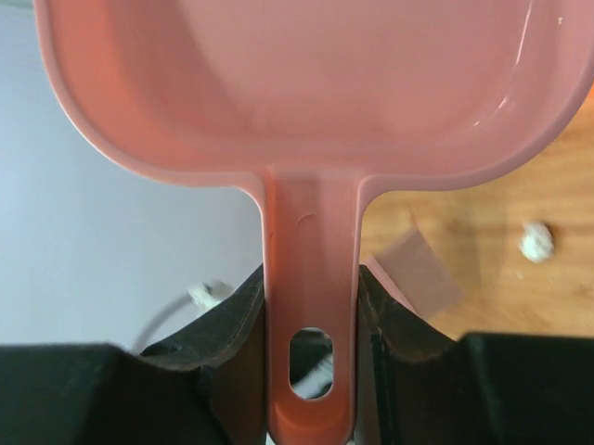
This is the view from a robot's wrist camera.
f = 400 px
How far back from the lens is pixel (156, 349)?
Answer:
7.3 centimetres
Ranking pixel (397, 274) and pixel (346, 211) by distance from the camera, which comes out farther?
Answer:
pixel (397, 274)
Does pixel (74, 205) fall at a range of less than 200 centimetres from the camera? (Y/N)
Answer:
Y
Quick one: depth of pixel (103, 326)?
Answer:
83.6 centimetres
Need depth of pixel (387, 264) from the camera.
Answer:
46.0 centimetres
